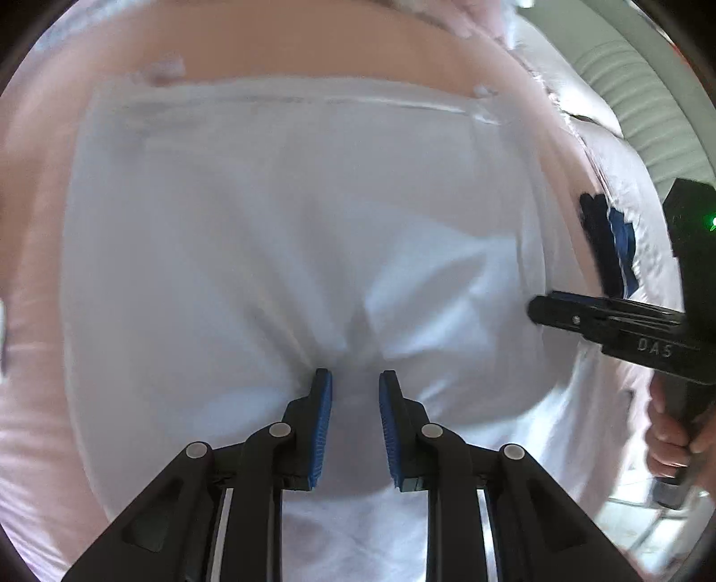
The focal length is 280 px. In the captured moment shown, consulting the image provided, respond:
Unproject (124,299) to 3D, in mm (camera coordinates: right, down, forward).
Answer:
(-114, -3, 101)

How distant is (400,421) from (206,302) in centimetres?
9.8

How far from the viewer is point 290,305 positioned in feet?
0.42

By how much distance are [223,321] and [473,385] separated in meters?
0.14

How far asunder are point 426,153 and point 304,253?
11.4 centimetres

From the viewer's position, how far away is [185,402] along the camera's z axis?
0.10 metres

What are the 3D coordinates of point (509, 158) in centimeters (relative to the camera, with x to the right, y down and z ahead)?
(14.4, -13.6, 19.8)

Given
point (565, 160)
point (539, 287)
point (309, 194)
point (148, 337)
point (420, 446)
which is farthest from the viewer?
point (565, 160)

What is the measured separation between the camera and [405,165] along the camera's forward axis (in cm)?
15.9

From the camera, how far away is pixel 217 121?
12.6 cm

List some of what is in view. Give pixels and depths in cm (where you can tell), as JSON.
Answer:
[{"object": "white garment", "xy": [291, 233], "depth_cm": 13.2}, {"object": "pink bed", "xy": [36, 403]}]

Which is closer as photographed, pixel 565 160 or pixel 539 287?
pixel 539 287

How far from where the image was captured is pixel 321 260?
134mm

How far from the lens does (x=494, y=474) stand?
6.3 cm

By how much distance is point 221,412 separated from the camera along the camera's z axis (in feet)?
0.36

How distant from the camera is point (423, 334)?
146 millimetres

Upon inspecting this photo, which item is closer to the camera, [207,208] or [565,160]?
[207,208]

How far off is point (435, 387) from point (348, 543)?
10.8 centimetres
